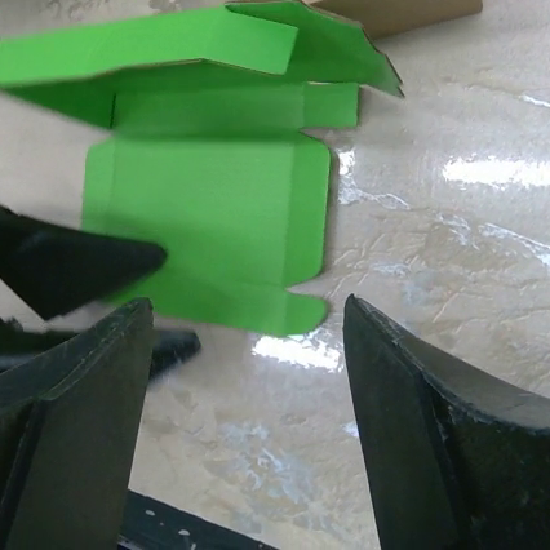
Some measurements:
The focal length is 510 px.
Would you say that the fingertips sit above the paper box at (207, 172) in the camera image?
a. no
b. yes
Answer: a.
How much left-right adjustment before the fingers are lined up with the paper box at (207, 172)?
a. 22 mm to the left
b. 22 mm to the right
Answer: a.
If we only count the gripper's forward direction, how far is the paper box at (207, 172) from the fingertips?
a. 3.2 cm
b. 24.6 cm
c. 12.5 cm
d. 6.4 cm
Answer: c.
